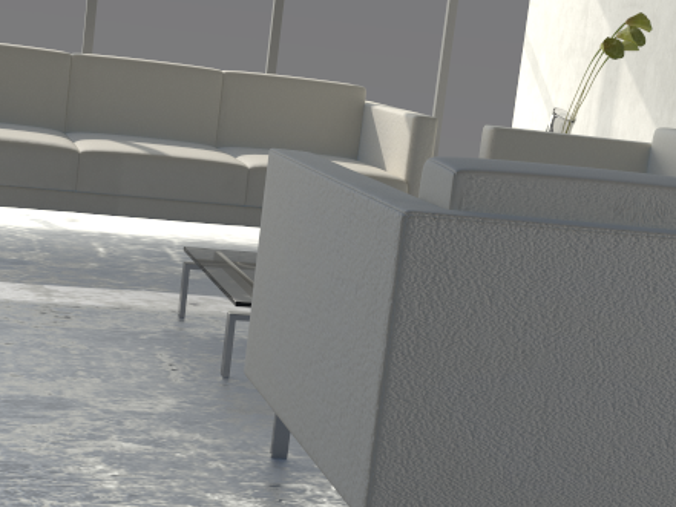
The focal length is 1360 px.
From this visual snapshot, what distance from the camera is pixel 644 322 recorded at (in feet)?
6.26

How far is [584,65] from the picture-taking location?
19.0 ft

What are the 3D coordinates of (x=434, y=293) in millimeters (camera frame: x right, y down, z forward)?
(129, 53, 1812)

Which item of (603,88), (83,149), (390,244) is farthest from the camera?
(603,88)

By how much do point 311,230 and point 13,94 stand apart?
2.98m

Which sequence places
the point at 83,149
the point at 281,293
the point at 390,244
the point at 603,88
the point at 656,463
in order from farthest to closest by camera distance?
the point at 603,88
the point at 83,149
the point at 281,293
the point at 656,463
the point at 390,244

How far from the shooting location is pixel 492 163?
6.37 ft

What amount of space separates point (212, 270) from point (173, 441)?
0.90 metres

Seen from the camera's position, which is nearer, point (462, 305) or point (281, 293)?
point (462, 305)

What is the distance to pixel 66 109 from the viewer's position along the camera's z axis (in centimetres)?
499

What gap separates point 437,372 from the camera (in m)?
1.83

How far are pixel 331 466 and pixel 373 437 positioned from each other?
0.19 m

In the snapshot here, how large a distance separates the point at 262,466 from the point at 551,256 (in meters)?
0.92

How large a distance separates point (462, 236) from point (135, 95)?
11.1 ft

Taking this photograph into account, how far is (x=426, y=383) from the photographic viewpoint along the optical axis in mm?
1833

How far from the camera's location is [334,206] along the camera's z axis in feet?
6.85

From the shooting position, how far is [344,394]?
1.97m

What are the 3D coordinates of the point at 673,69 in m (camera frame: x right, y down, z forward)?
(1.25, -0.69, 5.08)

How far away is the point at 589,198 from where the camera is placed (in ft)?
6.30

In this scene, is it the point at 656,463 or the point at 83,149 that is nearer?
the point at 656,463

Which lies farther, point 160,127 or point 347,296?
point 160,127

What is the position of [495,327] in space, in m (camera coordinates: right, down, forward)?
(0.21, 0.10, 1.84)

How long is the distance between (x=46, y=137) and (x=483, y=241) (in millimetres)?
2979
